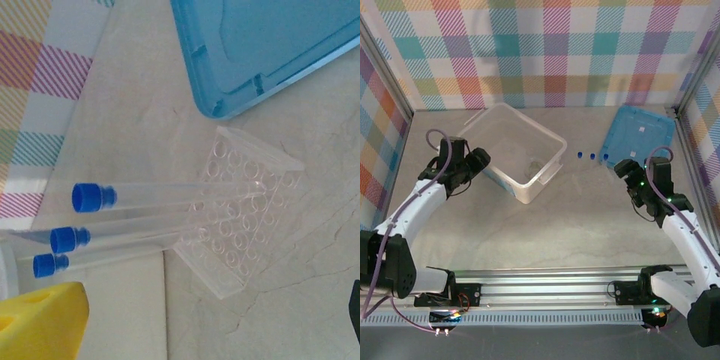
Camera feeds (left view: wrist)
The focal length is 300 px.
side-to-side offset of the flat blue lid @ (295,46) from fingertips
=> right by 0.063 m
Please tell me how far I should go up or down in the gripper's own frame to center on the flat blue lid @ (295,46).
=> up by 0.066 m
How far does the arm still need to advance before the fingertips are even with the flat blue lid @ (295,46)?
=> 0.199 m
